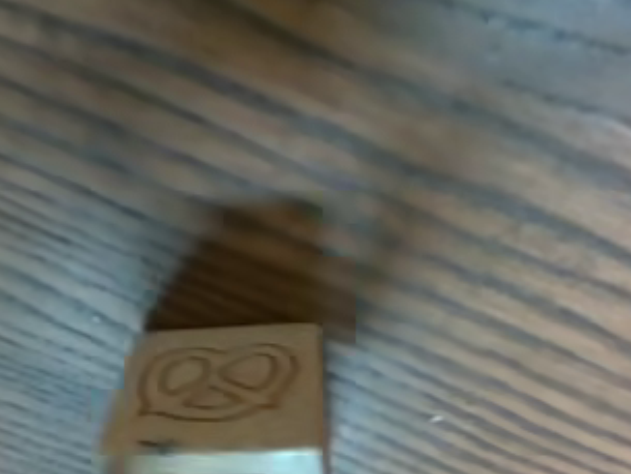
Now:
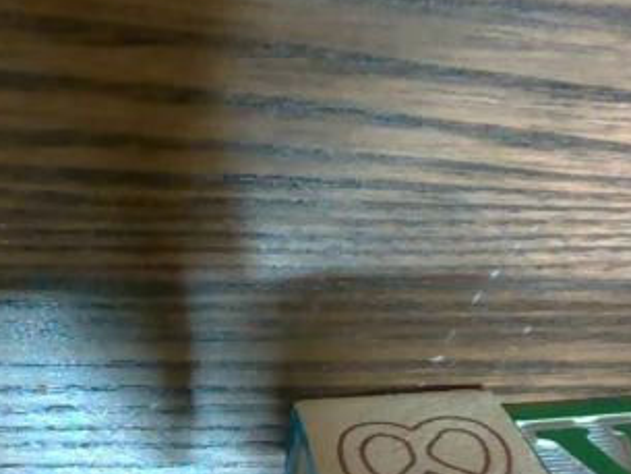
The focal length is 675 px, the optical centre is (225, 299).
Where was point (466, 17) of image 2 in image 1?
out of view
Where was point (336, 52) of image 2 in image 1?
out of view
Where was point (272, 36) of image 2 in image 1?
out of view
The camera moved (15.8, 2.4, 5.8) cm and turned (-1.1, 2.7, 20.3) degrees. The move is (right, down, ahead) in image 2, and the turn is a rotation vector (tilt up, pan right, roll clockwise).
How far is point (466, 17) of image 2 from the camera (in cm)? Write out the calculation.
Match in image 1: out of view, so can't triangulate
Estimated depth ~ 7.3 cm
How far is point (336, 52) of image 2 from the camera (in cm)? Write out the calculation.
Match in image 1: out of view, so can't triangulate
Estimated depth ~ 7.4 cm
